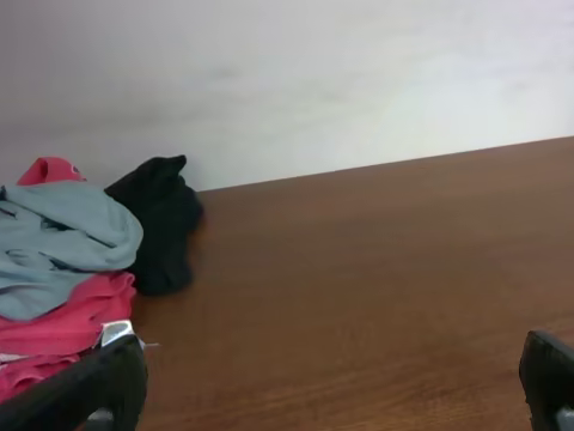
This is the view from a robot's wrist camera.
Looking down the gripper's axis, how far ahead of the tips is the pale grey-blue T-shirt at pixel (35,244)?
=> 0.210 m
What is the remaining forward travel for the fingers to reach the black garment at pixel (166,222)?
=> 0.336 m
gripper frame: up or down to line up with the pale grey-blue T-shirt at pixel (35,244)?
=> down
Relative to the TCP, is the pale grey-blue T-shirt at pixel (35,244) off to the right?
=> no
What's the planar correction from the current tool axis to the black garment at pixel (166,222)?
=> 0.199 m left; 0.135 m down
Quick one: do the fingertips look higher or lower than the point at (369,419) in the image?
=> higher
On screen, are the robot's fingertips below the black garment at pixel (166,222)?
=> yes
